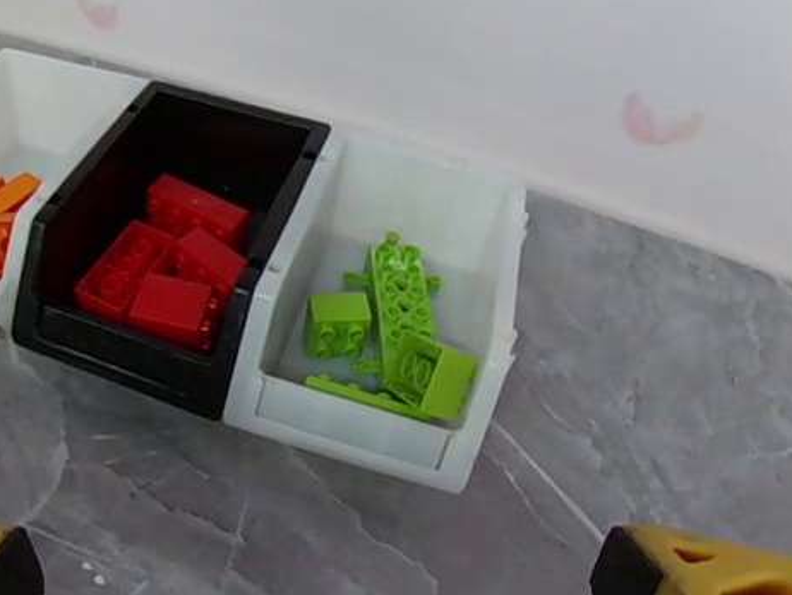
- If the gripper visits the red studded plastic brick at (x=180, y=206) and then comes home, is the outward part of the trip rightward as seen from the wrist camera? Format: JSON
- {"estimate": "no"}
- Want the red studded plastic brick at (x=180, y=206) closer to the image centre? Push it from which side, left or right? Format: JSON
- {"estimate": "left"}
